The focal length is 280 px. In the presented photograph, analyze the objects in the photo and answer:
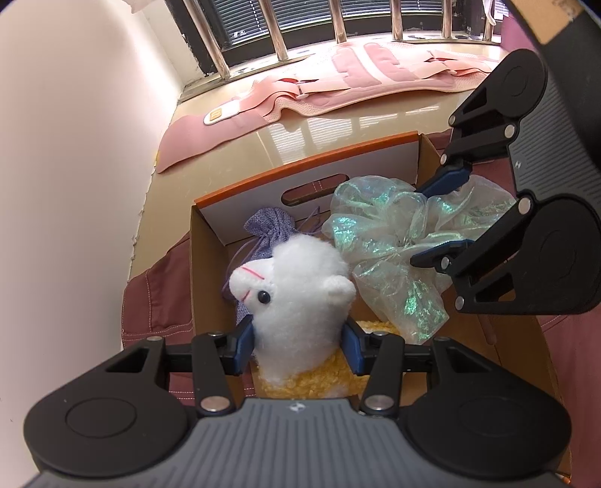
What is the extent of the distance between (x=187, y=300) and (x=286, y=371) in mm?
174

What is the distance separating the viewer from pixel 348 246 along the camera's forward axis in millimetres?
187

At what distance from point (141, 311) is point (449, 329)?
0.312 meters

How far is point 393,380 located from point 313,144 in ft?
1.113

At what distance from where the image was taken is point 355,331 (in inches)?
4.62

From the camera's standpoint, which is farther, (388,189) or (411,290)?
(388,189)

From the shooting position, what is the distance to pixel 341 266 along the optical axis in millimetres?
133

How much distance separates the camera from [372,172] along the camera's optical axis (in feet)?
0.843

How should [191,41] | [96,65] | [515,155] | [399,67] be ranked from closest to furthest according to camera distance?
1. [515,155]
2. [96,65]
3. [399,67]
4. [191,41]

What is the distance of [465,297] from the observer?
0.121m

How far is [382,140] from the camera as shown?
22.9 centimetres

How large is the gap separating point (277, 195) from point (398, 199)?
0.381 feet

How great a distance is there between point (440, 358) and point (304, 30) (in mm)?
699

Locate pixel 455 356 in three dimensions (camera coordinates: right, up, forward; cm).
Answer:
(5.5, -3.6, 8.3)

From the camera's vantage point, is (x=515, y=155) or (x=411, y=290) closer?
(x=515, y=155)

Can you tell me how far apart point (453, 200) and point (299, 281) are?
0.119 meters

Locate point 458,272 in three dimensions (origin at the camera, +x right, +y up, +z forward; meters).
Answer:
(0.082, -0.010, 0.127)

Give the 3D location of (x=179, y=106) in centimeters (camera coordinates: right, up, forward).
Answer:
(-26.9, 32.9, 53.2)

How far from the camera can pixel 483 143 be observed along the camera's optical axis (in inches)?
4.50

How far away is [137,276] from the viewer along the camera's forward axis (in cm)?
30.1

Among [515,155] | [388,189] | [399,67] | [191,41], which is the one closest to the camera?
[515,155]

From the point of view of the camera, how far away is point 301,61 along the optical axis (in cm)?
49.3

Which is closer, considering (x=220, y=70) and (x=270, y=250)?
(x=270, y=250)
